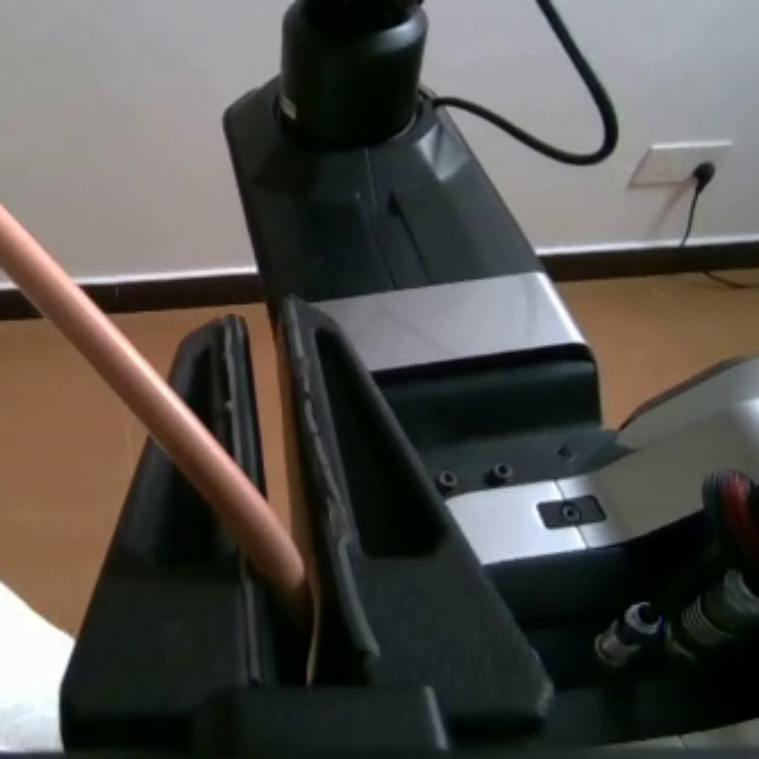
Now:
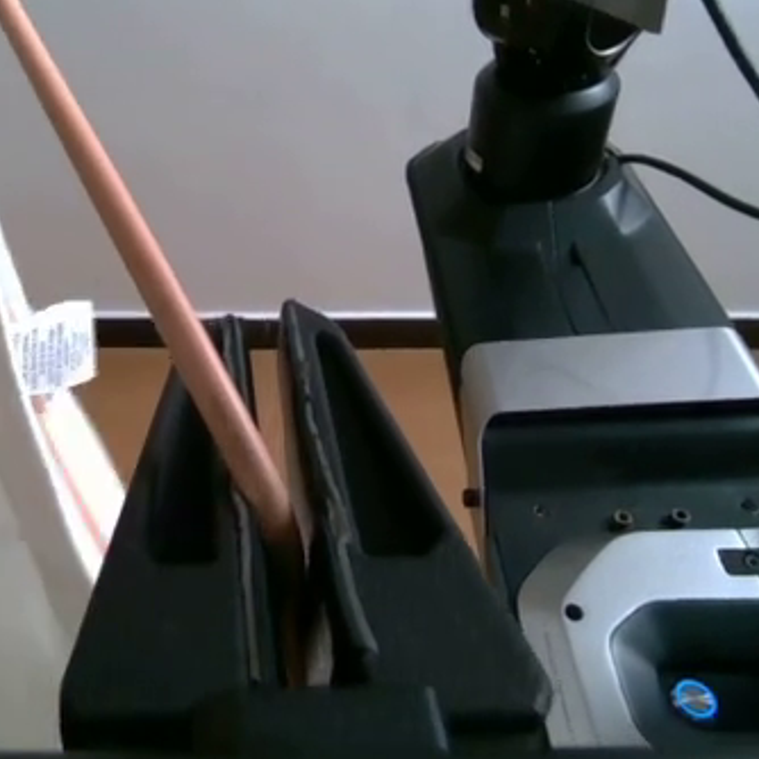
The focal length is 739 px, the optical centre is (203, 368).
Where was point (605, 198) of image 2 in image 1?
[421, 144]
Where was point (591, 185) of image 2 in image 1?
[407, 130]
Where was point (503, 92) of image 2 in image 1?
[313, 32]
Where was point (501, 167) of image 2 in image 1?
[315, 113]
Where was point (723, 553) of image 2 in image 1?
[542, 507]
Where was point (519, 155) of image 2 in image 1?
[333, 99]
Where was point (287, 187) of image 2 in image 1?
[123, 141]
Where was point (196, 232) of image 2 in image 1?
[31, 193]
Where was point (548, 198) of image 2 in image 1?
[365, 146]
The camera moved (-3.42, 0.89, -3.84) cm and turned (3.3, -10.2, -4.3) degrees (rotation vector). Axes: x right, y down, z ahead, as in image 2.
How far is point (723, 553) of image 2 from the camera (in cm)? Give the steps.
Match in image 1: (542, 507)
Lens distortion: too large to triangulate
Depth ≈ 32.1 cm
